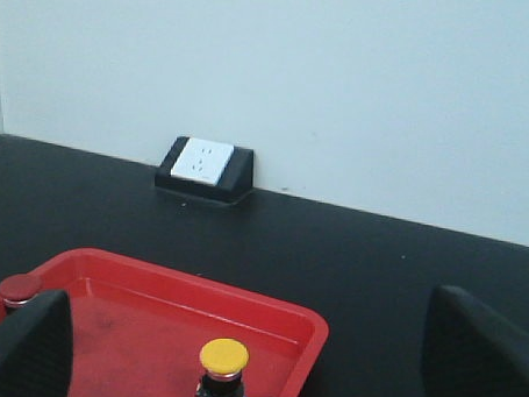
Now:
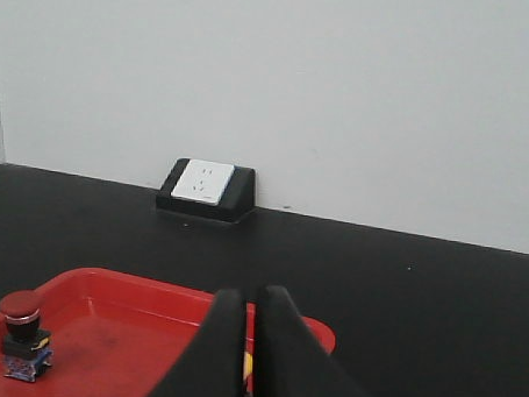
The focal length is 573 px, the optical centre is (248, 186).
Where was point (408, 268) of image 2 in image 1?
[403, 256]
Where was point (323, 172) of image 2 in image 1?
[322, 156]
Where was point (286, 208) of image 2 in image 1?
[284, 190]
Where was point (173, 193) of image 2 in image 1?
[172, 172]
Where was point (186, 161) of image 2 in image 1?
[186, 139]
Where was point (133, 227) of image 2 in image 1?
[131, 205]
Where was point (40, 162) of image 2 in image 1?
[38, 134]
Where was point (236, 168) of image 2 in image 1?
[236, 148]
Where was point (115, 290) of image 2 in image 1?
[113, 272]
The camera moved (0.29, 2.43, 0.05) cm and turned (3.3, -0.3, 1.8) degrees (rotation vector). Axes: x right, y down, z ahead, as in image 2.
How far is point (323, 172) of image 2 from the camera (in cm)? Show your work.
In image 1: (322, 156)
Lens distortion: small
Without the rotation = (322, 156) rotated by (-3.3, 0.3, -1.8) degrees = (324, 187)
Disparity in y = 187 − 172 = 15 px
Pixels from centre = 187 − 186 = 1 px
Depth = (focal length × move down − pixels from centre × move ahead) / disparity = (573 × 2.43 − 1 × 0.05) / 15 = (1392.39 − 0.05) / 15 = 1392.34 / 15 = 92.8 cm
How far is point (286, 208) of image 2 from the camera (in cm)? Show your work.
In image 1: (284, 190)
Lens distortion: small
Without the rotation = (284, 190) rotated by (-3.3, 0.3, -1.8) degrees = (288, 222)
Disparity in y = 222 − 208 = 14 px
Pixels from centre = 222 − 186 = 36 px
Depth = (focal length × move down − pixels from centre × move ahead) / disparity = (573 × 2.43 − 36 × 0.05) / 14 = (1392.39 − 1.8) / 14 = 1390.59 / 14 = 99.3 cm
